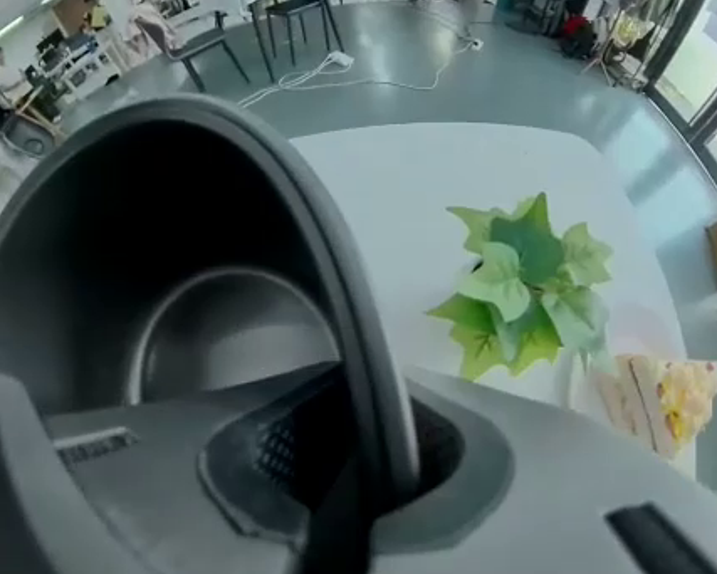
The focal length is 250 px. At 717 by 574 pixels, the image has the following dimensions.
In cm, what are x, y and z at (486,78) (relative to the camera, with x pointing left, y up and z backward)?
(-92.9, 147.8, -131.2)

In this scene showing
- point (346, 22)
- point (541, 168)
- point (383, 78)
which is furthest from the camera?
point (346, 22)

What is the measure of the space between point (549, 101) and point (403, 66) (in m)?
1.116

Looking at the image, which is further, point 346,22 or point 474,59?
point 346,22

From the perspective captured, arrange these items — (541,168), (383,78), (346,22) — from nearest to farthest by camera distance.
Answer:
1. (541,168)
2. (383,78)
3. (346,22)

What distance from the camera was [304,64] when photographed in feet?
4.785

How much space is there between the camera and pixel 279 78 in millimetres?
1423

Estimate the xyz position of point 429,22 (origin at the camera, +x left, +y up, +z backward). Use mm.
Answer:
(-715, 2676, -1682)

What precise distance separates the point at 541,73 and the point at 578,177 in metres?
2.350

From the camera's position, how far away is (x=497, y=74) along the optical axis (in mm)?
1324

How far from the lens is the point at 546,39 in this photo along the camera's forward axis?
1541mm

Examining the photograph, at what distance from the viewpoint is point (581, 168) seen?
20.3 centimetres

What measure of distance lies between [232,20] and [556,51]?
3.870m

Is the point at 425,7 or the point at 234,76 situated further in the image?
the point at 425,7

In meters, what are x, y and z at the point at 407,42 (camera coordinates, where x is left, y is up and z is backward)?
(-0.403, 2.049, -1.517)

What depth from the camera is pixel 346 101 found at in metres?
1.282

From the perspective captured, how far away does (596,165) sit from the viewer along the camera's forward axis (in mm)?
204

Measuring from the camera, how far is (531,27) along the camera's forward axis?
1.574 metres

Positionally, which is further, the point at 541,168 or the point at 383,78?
the point at 383,78

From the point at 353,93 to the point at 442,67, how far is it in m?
0.754

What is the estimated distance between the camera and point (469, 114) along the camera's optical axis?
1.202 meters

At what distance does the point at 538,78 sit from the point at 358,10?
7.186 feet

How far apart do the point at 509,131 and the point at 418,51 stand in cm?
212.5
